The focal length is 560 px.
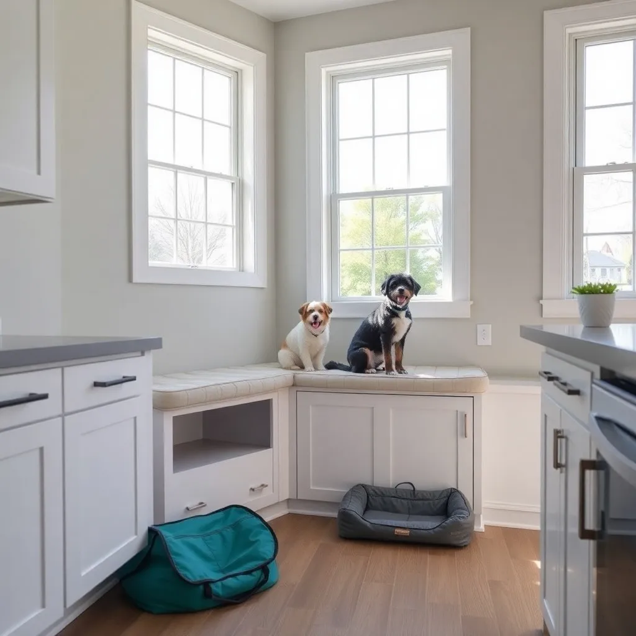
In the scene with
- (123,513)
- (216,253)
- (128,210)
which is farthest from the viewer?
(216,253)

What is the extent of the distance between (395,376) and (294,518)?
0.90 m

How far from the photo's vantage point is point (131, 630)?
1838mm

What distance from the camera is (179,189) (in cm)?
314

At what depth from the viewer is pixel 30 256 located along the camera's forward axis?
2.33 metres

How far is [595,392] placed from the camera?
109 cm

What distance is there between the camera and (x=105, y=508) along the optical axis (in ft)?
5.84

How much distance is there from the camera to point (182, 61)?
3162mm

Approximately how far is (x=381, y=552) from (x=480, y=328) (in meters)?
1.37

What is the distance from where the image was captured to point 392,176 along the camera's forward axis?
11.3 feet

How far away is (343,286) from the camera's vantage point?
3535 mm

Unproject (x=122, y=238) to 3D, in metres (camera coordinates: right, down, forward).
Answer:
(-0.96, -0.39, 2.76)

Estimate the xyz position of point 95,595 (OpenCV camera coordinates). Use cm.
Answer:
(-80, 99, 202)

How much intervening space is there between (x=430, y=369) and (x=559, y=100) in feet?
5.26

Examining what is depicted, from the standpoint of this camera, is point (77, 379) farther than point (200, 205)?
No

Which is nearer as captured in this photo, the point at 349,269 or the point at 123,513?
the point at 123,513

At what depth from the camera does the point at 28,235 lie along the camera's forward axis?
7.61ft

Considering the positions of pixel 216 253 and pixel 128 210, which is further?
pixel 216 253

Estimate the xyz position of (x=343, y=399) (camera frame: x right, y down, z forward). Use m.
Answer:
(0.13, 0.41, 2.83)

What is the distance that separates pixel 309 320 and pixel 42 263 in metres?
1.31

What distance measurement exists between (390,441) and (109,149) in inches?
77.3

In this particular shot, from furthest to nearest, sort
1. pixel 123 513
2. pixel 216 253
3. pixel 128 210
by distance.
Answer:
pixel 216 253
pixel 128 210
pixel 123 513

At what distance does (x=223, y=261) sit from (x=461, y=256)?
1403 mm
